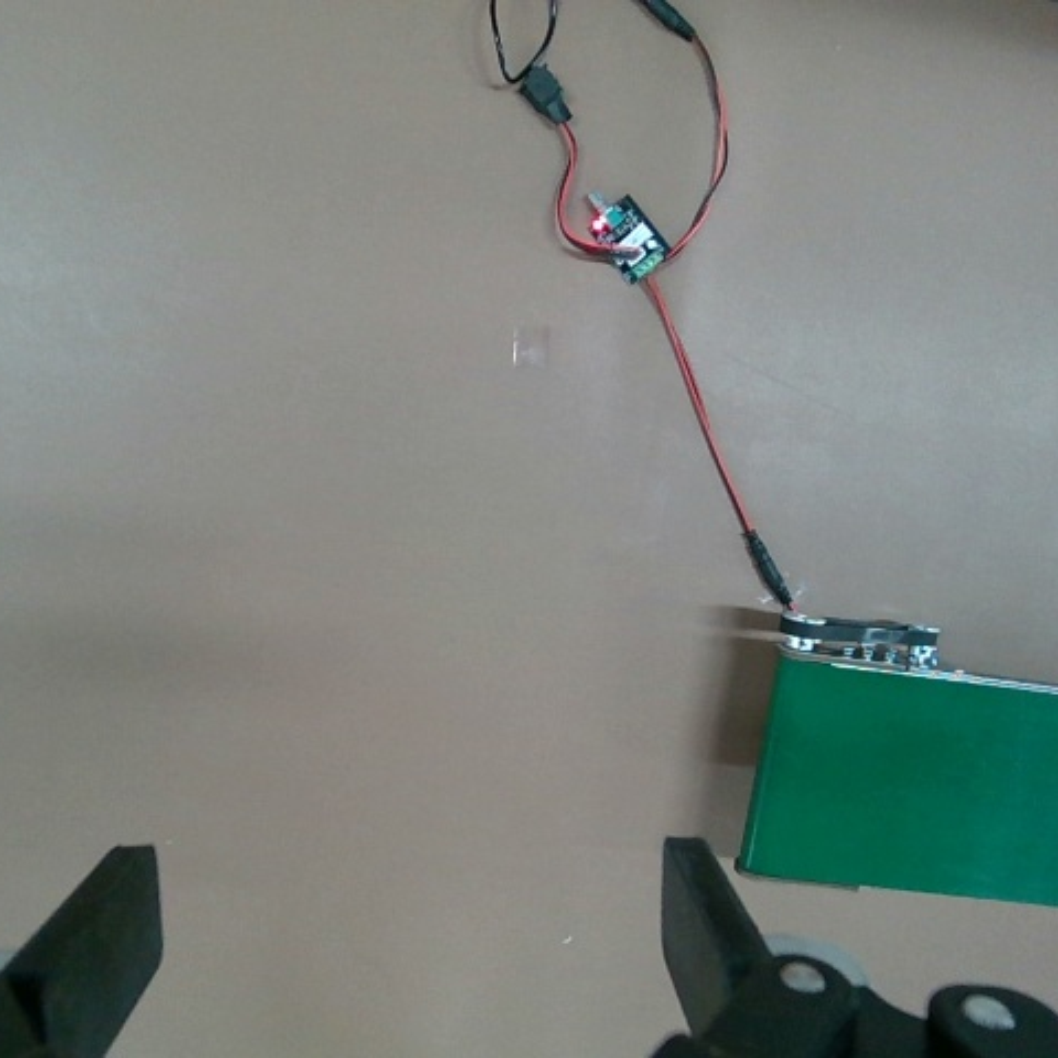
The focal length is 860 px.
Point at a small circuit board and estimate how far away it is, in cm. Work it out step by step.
Position in the image: (622, 225)
Endpoints: (598, 197), (652, 270)
Apparent span = sqrt((652 - 598)^2 + (270 - 197)^2) = 91 px
Physical span: about 6.1 cm
Distance from the camera = focal length * physical span / apparent span = 860 * 6.1 / 91 = 57.6 cm
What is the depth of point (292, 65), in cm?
55.2
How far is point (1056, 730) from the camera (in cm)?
56.5
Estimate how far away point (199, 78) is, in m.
0.550
